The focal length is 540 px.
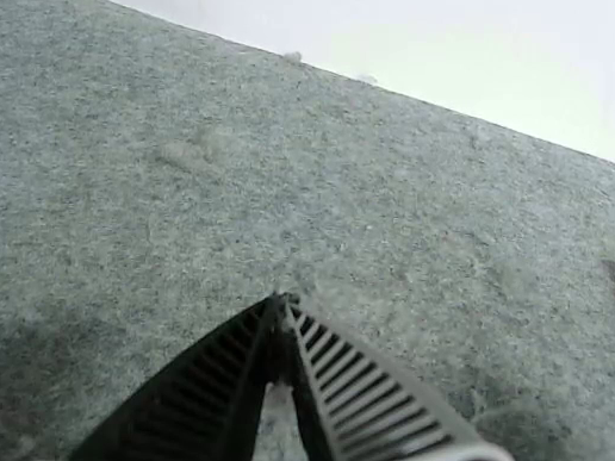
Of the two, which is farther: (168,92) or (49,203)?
(168,92)

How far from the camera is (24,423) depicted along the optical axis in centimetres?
18.4

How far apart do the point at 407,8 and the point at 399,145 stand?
0.345 ft

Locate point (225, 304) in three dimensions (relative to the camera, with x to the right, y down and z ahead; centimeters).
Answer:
(-3.7, 3.3, 24.2)

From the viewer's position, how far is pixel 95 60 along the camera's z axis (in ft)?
1.155

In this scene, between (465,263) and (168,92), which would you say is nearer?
(465,263)

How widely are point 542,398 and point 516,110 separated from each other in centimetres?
26.7

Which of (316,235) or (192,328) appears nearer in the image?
(192,328)

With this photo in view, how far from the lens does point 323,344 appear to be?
4.29 inches

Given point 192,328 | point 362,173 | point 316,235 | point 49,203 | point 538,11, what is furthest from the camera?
point 538,11

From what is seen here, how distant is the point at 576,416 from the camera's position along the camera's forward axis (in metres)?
0.252

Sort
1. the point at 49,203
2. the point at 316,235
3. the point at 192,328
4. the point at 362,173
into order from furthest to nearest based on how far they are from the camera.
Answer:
the point at 362,173, the point at 316,235, the point at 49,203, the point at 192,328

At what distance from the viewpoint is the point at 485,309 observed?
287 millimetres

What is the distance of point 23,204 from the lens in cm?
25.2

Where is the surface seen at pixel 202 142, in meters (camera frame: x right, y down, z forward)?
(-0.063, -0.053, 0.323)

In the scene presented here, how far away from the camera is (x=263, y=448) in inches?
7.87

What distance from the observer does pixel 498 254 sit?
32.5cm

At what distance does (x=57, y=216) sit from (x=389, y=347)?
0.166 m

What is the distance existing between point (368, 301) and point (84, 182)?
155mm

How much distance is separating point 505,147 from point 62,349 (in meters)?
0.353

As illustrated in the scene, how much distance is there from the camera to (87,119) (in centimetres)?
30.8

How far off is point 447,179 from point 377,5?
0.143 metres

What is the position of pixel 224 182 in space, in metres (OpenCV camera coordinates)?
(-0.047, -0.027, 0.302)
